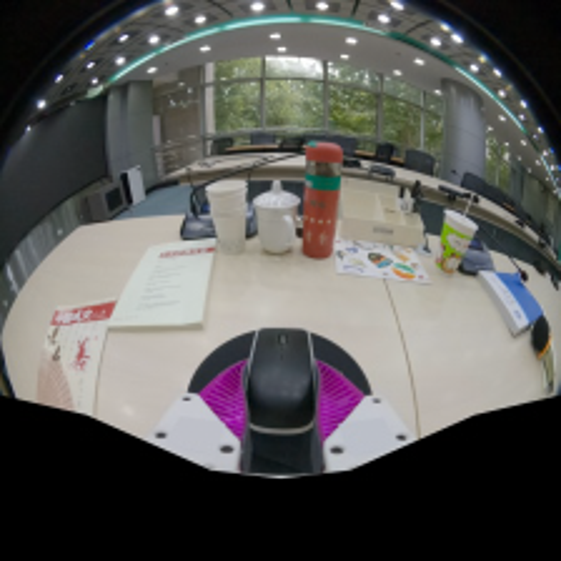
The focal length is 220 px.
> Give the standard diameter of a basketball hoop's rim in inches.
18 inches
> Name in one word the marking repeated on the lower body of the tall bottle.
Dots
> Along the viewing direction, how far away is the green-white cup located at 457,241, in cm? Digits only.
33.7
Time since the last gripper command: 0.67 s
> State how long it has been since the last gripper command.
0.67 s
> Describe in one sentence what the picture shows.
A fisheye view of a conference room shows a pale table holding cups, a bottle, papers and a box, with large windows behind it.
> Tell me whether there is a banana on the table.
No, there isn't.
